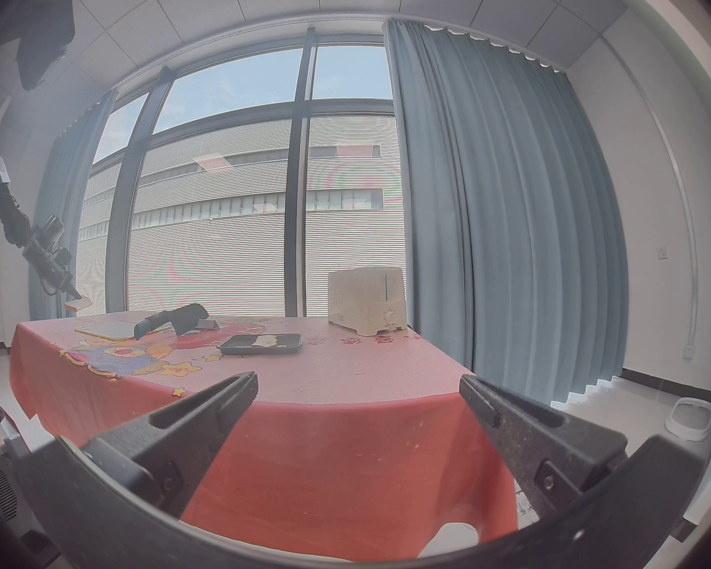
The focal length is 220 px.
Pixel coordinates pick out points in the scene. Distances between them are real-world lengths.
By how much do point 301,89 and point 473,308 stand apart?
165.0 cm

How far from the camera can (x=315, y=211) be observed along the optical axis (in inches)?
44.18

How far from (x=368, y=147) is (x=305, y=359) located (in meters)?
1.20

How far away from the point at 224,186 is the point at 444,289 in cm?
134.5

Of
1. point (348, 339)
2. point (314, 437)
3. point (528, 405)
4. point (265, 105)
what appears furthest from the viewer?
point (265, 105)

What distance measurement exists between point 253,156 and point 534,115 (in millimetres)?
1897

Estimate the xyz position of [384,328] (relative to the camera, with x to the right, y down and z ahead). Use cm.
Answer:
(6.9, 10.6, 51.7)

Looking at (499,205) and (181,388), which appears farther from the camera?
(499,205)

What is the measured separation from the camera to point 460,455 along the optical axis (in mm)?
204

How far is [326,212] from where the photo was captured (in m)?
1.12

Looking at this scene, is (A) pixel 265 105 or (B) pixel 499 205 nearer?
(B) pixel 499 205

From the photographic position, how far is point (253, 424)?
0.20m

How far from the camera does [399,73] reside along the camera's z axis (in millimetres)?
942

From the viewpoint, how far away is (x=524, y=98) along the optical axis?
0.94 meters

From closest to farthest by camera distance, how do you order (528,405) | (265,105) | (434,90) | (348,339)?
(528,405)
(348,339)
(434,90)
(265,105)

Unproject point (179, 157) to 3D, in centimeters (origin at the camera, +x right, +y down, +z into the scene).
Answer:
(-125.0, -86.8, 111.9)

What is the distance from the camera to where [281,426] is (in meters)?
0.20

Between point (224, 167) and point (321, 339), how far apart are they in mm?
1290

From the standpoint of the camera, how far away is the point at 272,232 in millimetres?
1119

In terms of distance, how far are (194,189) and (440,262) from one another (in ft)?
4.95

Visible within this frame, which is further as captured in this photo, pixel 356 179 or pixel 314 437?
pixel 356 179

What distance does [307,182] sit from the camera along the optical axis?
1119mm

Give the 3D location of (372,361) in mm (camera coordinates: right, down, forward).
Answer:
(27, 126, 346)
